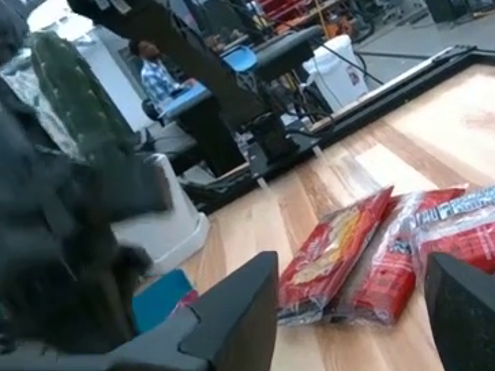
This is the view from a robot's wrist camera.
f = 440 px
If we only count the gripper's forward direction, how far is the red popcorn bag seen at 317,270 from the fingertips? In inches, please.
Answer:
9.7 in ahead.
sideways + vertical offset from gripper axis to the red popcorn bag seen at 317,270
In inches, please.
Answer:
Just 0.3 in left and 5.6 in down.
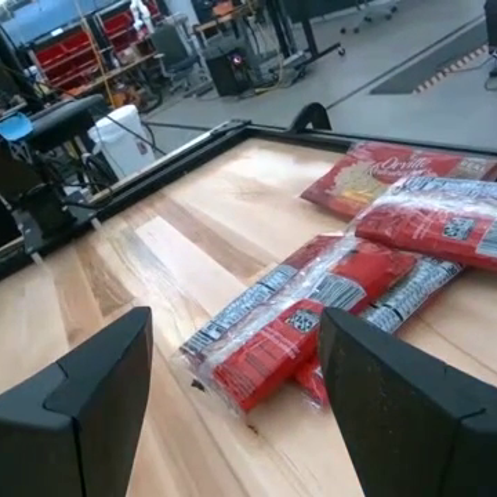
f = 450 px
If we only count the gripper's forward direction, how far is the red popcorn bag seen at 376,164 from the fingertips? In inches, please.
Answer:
13.3 in ahead.
